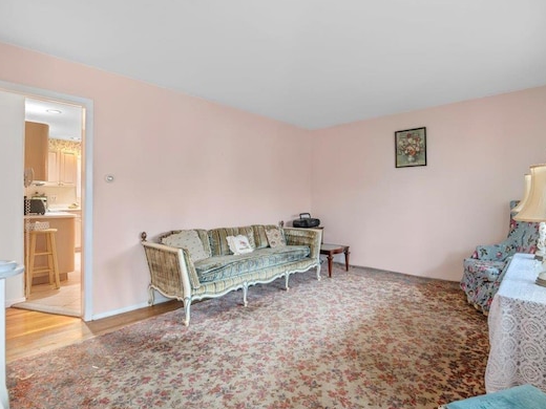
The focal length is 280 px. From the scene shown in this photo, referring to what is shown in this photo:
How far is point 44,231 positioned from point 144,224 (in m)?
1.75

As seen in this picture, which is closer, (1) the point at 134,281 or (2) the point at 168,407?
(2) the point at 168,407

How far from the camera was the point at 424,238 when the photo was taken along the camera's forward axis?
160 inches

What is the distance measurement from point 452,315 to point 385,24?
279 centimetres

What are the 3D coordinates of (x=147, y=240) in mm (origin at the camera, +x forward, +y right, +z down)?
(3335, -1440, 417)

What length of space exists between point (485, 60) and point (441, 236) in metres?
2.34

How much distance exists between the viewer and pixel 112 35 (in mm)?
2366

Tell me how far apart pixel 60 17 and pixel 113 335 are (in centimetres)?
259

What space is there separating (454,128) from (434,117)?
1.07 ft

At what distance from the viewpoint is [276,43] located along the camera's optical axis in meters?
2.39

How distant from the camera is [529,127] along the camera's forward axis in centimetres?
320

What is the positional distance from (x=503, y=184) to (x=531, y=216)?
2613 millimetres

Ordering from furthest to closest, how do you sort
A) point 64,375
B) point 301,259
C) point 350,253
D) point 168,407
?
1. point 350,253
2. point 301,259
3. point 64,375
4. point 168,407

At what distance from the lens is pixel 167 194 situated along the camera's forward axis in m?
3.51

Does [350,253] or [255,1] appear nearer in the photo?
[255,1]

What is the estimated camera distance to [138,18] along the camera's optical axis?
6.98 feet

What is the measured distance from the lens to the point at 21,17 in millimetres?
2182

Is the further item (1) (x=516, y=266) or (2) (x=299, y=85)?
(2) (x=299, y=85)

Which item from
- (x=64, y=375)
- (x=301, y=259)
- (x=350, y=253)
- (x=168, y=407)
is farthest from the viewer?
(x=350, y=253)

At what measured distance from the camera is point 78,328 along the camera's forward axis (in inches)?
109

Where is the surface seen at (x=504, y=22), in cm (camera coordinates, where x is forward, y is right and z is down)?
(198, 177, -139)

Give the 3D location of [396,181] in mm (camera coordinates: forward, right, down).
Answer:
(4360, 2014, -369)

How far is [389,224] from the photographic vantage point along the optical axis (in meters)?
4.45
